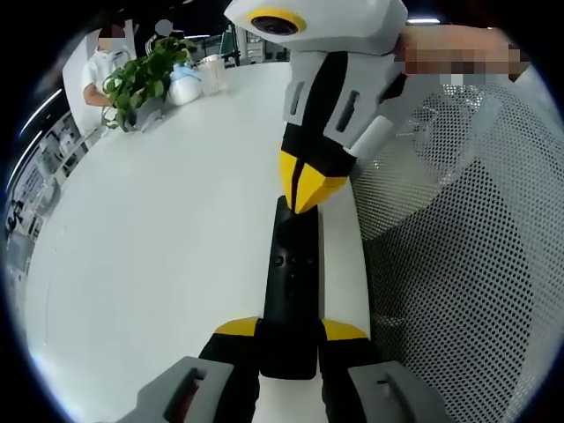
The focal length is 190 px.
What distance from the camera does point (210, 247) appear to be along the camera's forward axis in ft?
0.521

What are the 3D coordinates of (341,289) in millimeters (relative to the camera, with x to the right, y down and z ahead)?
(39, 50, 137)

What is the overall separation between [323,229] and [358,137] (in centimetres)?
9.3

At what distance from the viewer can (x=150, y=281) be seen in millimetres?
137

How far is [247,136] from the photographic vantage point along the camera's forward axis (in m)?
0.265

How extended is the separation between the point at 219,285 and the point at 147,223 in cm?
13.1

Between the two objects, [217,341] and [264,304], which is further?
[264,304]

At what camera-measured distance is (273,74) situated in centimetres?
59.2

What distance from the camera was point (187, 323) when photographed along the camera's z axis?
4.70 inches

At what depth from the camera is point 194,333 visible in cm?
11.5

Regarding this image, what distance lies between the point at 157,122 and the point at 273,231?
52.5 centimetres

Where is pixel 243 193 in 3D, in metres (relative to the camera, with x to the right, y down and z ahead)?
(-0.052, -0.035, 0.194)

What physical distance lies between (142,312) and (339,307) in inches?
7.04

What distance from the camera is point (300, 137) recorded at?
12.5 centimetres

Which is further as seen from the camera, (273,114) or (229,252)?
(273,114)

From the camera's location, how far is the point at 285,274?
0.139m

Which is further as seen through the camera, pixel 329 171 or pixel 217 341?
pixel 329 171
